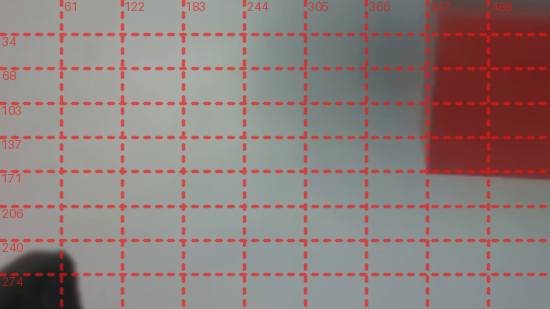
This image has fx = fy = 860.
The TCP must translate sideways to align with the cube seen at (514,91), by 0.025m to the right.
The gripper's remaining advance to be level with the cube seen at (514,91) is 0.084m.
